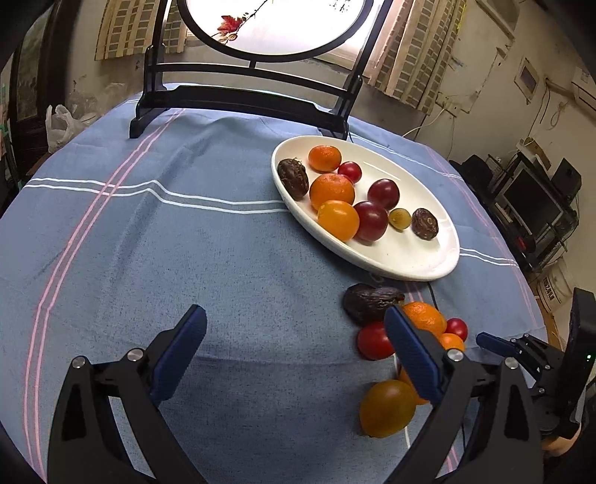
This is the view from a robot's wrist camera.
pixel (244, 285) observed depth	16.3 centimetres
pixel (449, 253) observed depth	22.8 centimetres
pixel (330, 371) observed depth	13.9 centimetres
pixel (475, 157) observed depth	91.3 centimetres
pixel (396, 333) observed depth	9.8 centimetres
